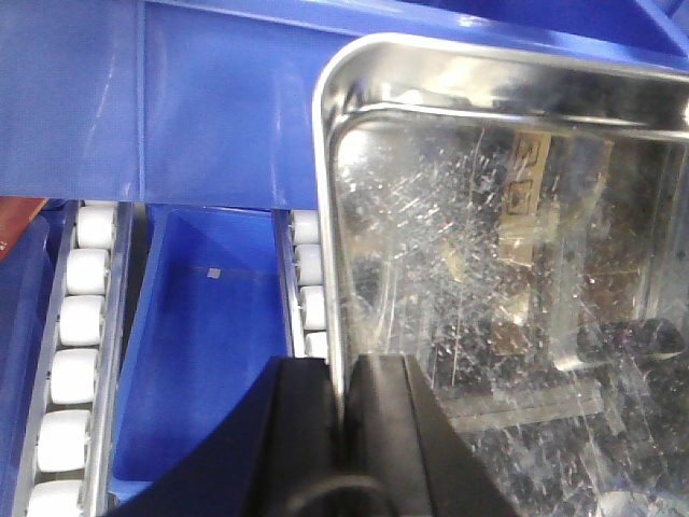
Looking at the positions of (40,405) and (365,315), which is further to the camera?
(40,405)

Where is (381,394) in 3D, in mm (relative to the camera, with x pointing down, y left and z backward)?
(29, -9, -97)

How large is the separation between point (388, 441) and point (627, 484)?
0.575ft

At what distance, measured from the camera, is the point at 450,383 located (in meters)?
0.18

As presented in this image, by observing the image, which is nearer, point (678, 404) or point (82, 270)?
point (678, 404)

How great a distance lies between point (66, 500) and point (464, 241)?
24.1cm

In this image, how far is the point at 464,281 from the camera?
0.610 feet

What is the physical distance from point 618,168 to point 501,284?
0.09 m

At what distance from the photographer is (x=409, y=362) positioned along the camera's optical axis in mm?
108

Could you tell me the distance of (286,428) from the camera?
0.09m

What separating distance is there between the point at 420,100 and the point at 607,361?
0.442ft

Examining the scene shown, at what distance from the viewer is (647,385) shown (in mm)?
232

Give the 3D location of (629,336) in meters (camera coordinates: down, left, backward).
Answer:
(0.046, -0.133, -0.240)

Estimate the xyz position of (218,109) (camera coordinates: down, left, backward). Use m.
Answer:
(-0.074, 0.067, -0.316)

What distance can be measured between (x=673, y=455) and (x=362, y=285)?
0.545 ft

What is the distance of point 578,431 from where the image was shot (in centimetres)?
20.1

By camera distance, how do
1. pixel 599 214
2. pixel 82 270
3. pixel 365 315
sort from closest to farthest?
pixel 365 315 → pixel 599 214 → pixel 82 270

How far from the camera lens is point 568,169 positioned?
9.05 inches

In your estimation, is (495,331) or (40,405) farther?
(40,405)

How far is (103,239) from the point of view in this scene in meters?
0.42

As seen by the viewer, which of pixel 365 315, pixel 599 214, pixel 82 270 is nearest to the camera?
pixel 365 315

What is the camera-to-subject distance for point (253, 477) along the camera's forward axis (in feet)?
0.24
